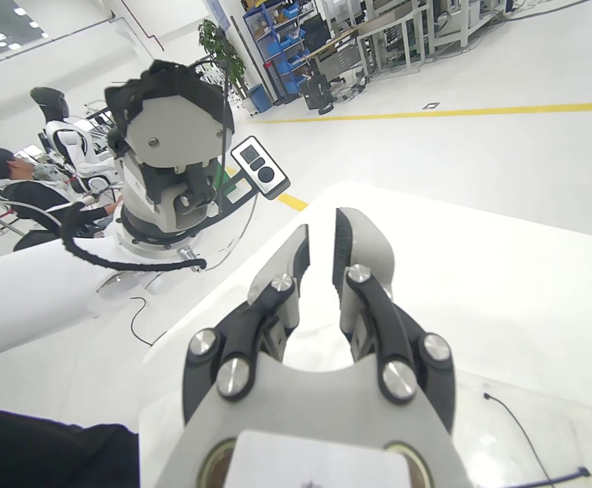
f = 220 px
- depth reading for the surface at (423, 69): 253 cm.
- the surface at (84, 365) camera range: 174 cm.
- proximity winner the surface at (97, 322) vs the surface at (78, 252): The surface at (78, 252).
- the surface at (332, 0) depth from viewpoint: 278 cm.
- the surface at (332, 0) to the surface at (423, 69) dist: 169 cm.
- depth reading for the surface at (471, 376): 22 cm.
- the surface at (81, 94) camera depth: 456 cm.
